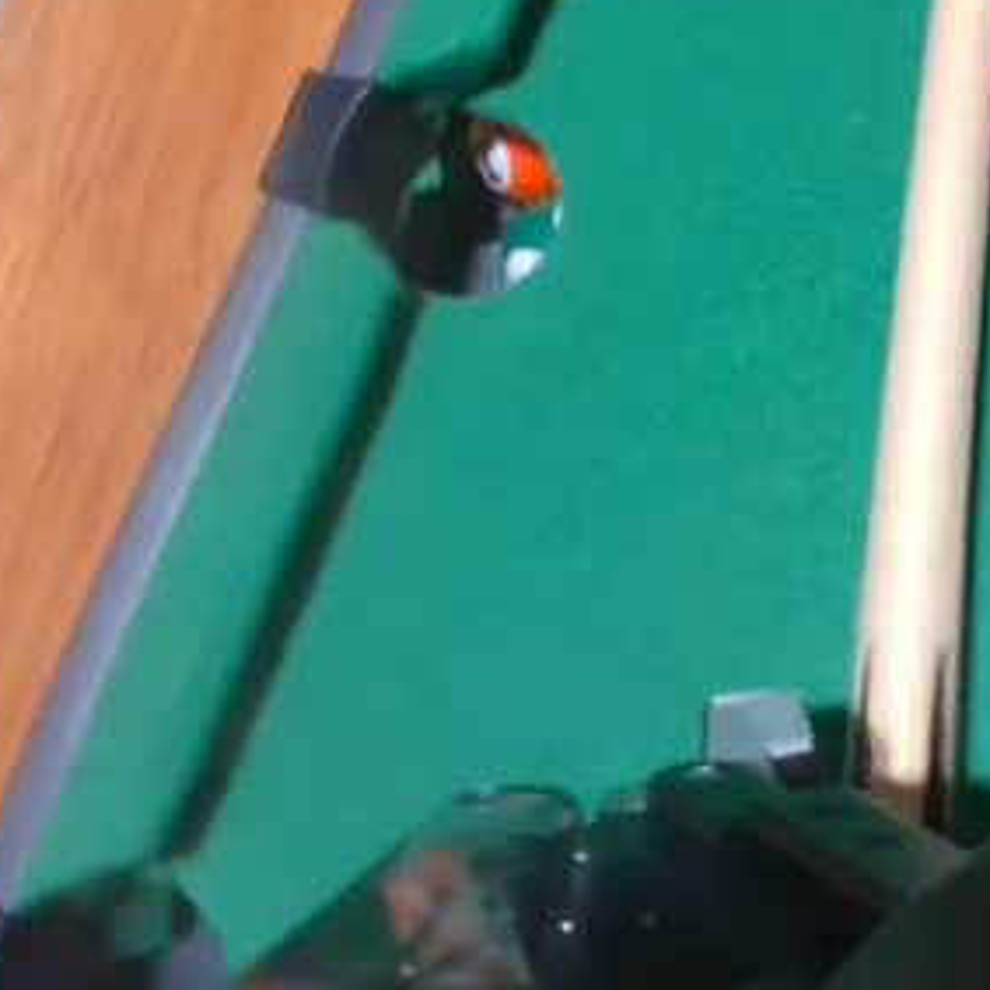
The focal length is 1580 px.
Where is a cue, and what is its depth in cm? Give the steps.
Pixel: (904, 760)
Opposite edges: (896, 275), (983, 281)
Apparent size = √((983 − 896)² + (281 − 275)²) = 87 px
Physical size ≈ 1.4 cm
Depth = focal length × physical size / apparent size = 1580 × 1.4 / 87 = 25.4 cm
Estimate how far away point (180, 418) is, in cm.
27.0
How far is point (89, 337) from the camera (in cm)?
35.0
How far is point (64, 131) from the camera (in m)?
0.361
